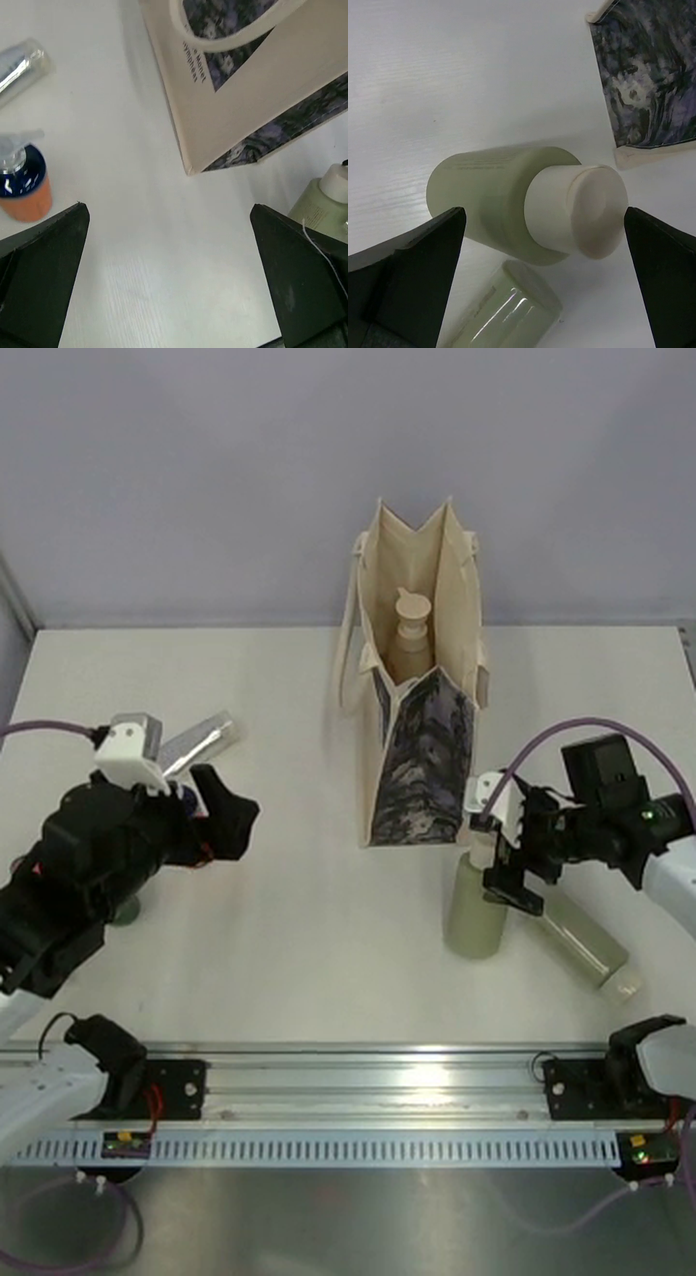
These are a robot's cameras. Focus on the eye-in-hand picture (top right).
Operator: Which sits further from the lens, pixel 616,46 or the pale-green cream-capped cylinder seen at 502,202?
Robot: Pixel 616,46.
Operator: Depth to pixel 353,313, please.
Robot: Roughly 6.9 centimetres.
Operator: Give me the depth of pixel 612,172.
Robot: Roughly 13.8 centimetres.
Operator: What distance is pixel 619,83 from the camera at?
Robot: Roughly 26.1 centimetres.
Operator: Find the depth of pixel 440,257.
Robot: Roughly 12.1 centimetres.
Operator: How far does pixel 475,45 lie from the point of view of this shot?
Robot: Roughly 27.2 centimetres.
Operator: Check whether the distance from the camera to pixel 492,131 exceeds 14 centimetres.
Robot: Yes.
